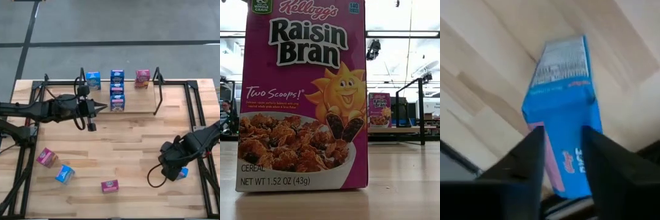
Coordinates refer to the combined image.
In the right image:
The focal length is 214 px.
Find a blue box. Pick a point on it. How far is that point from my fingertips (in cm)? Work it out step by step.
Where the fingertips would meet: pixel (567, 137), depth ≈ 10.9 cm
Blue box: pixel (561, 109), depth ≈ 10.7 cm
Ahead = object depth - fingertip depth = 10.7 - 10.9 = -0.2 cm
Right of the fingertips ≈ -0.3 cm
Down from the fingertips ≈ -1.5 cm
Distance = √(ahead² + right² + down²) = √((-0.2)² + (-0.3)² + (-1.5)²) = 1.5 cm
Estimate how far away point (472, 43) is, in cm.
22.0
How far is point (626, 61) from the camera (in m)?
0.213
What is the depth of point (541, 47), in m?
0.215
